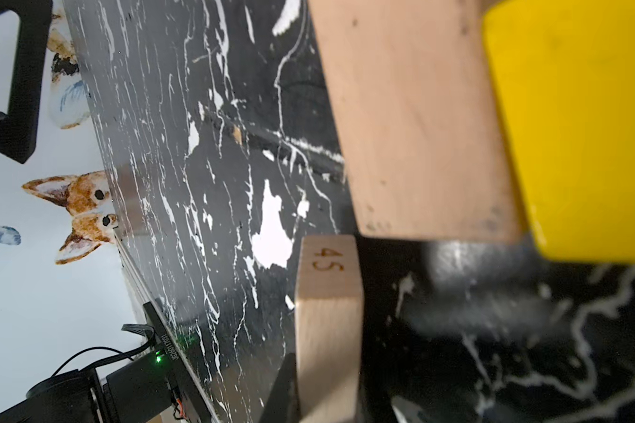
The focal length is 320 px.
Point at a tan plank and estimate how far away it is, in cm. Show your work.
Pixel: (330, 290)
Edge pixels: (295, 349), (360, 351)
Size in the image = √((360 - 295)² + (351 - 349)²) = 65 px
Physical size ≈ 1.3 cm
Depth = focal length · physical size / size in the image = 320 · 1.3 / 65 = 6.4 cm
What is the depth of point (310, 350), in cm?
6.6
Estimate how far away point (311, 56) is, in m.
0.08
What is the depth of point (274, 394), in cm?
7.0
